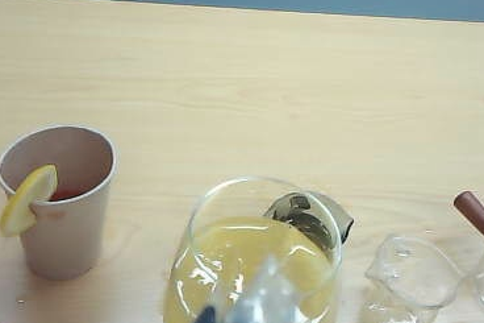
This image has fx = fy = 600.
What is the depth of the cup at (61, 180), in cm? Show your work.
Physical span ~ 10.7 cm
Opposite edges: (44, 129), (91, 266)
Span in the image = sqrt((91 - 44)**2 + (266 - 129)**2) = 145 px
Distance from the camera = focal length * physical span / span in the image = 600 * 10.7 / 145 = 44.3 cm
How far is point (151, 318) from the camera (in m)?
0.428
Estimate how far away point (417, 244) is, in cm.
44.9
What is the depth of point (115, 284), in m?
0.445
